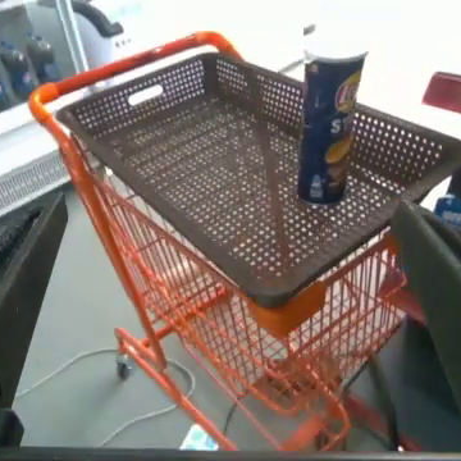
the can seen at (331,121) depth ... 478mm
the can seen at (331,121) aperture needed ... 55mm
